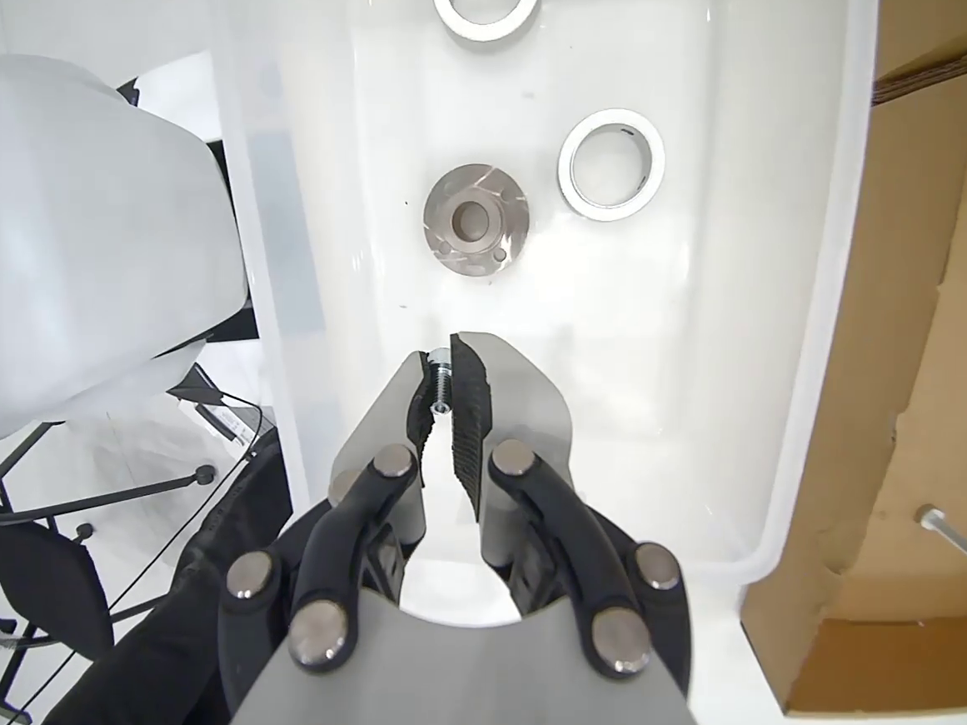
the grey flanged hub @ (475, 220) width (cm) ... 5.3
